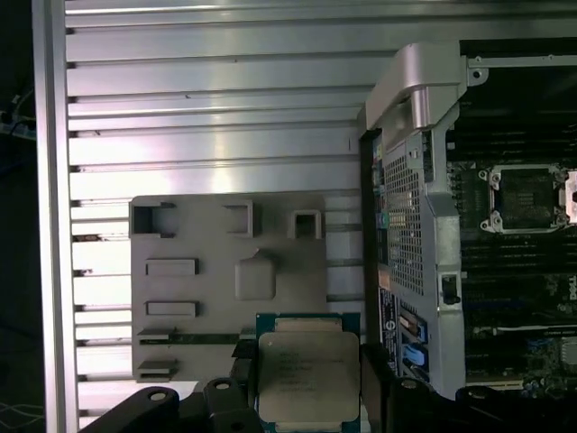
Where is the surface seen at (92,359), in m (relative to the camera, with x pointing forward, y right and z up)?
(0.402, -0.223, -0.158)

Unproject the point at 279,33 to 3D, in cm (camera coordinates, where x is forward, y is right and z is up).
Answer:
(40.6, -1.0, 21.4)

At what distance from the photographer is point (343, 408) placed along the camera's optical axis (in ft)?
0.472

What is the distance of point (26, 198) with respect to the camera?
47.26 inches

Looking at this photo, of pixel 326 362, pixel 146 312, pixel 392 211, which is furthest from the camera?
pixel 146 312

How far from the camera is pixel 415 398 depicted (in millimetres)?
102

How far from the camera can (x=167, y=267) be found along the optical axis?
1.264 feet

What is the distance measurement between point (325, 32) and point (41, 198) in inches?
14.80

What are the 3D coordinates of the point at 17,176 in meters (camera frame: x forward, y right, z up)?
(1.199, -0.922, 0.152)

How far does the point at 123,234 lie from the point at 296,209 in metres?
0.197

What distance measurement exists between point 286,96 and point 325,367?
0.330 meters

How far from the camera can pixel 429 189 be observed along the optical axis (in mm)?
252

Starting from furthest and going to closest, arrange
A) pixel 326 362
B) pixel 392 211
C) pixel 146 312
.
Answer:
pixel 146 312 → pixel 392 211 → pixel 326 362

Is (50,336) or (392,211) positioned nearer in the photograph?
(392,211)

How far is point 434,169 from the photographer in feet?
0.828

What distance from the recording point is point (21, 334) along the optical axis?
1.210 metres

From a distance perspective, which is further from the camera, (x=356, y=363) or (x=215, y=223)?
(x=215, y=223)

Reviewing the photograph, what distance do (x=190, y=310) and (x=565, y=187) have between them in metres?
0.425

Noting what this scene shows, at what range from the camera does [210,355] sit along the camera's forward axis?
0.395 metres

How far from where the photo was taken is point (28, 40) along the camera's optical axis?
1219mm

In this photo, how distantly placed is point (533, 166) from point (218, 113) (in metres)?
0.354

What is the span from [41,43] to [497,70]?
0.464 m
